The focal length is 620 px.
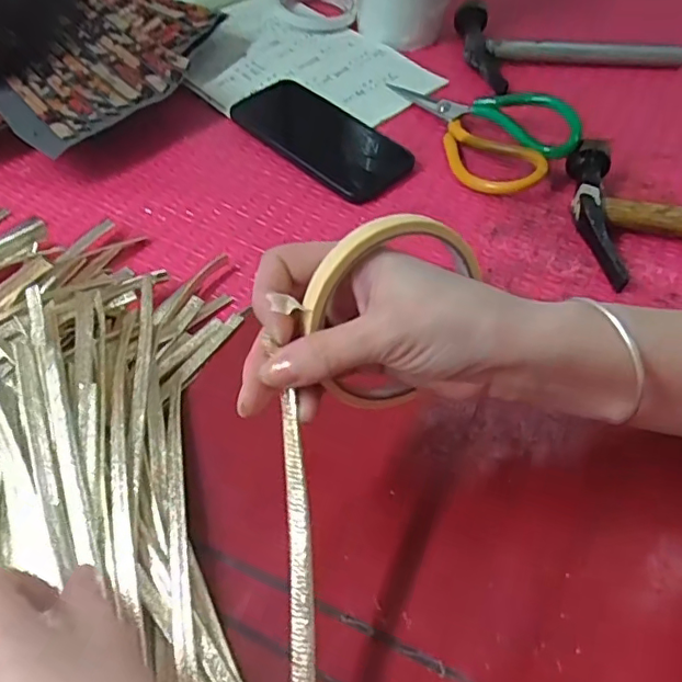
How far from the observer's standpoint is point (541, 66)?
0.610m

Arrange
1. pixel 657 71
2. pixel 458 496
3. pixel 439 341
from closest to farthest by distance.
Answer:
pixel 439 341
pixel 458 496
pixel 657 71

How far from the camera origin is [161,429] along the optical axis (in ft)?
1.082

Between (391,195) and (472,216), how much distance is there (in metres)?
0.066

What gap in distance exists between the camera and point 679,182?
514 mm

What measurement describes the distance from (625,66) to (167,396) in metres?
0.557

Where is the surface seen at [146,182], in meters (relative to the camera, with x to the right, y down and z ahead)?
(-0.159, -0.129, 0.502)

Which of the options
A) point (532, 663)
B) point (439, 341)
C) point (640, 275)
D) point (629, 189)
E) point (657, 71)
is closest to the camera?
point (439, 341)

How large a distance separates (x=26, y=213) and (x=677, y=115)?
606 millimetres

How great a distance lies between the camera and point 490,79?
606 millimetres

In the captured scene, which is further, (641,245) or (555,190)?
(555,190)

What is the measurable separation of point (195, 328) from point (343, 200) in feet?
0.541

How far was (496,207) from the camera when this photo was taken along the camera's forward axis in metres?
0.491

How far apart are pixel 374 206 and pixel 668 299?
226 mm

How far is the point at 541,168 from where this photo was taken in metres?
0.481

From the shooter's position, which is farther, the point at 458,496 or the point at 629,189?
the point at 629,189

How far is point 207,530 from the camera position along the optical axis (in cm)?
30.2

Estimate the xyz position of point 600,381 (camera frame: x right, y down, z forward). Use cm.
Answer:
(10.7, 1.7, 25.5)

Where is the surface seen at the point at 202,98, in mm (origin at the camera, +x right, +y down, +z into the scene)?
(-130, -228, 578)

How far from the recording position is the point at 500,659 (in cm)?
27.0

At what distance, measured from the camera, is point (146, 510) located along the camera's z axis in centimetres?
29.8

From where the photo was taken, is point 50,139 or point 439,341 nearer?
point 439,341

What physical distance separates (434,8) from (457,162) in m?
0.222
